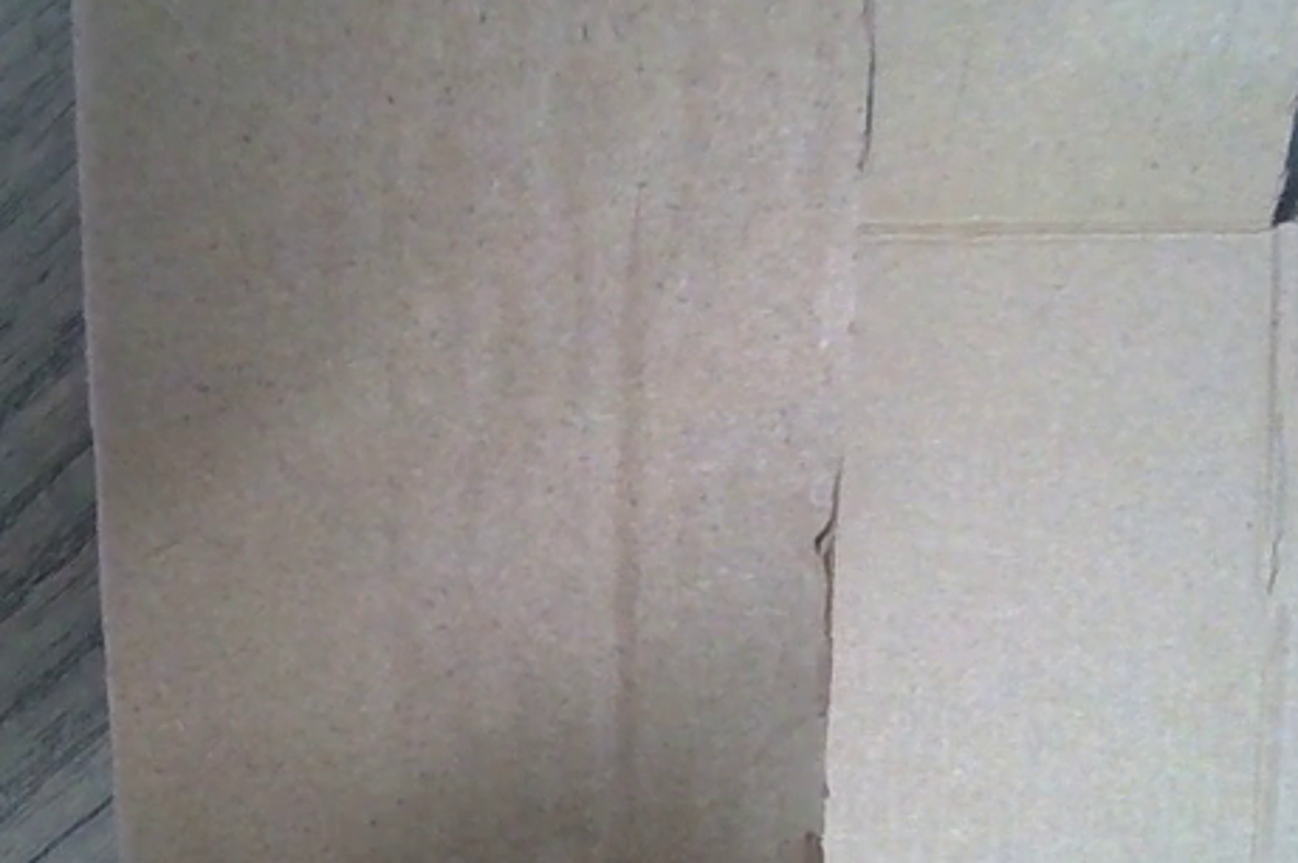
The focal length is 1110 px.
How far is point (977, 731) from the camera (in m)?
0.17
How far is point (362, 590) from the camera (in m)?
0.07
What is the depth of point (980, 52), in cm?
16.3
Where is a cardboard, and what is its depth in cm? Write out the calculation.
Location: (466, 190)
Opposite edges: (102, 569), (822, 569)
Size in pixels = 822 - 102 = 720 px
Physical size ≈ 4.8 cm
Depth = focal length * physical size / size in pixels = 1110 * 4.8 / 720 = 7.4 cm
